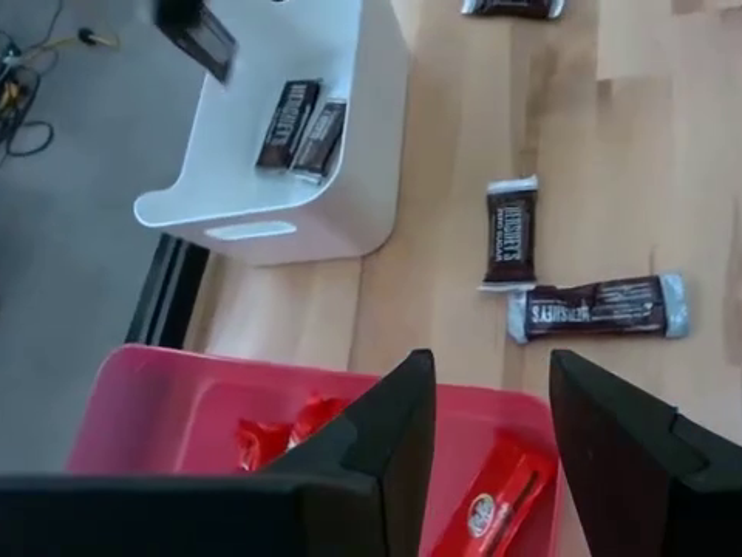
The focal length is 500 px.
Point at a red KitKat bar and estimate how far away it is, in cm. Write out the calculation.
Pixel: (517, 472)
Edges: (469, 492), (521, 522)
Size in the image = √((521 − 469)² + (522 − 492)²) = 60 px
Real size ≈ 2.8 cm
Depth = focal length × real size / size in the image = 500 × 2.8 / 60 = 23.3 cm
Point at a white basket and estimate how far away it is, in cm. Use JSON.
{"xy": [269, 218], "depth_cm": 26.4}
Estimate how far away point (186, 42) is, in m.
0.26
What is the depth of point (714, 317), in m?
0.25
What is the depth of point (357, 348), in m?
0.30
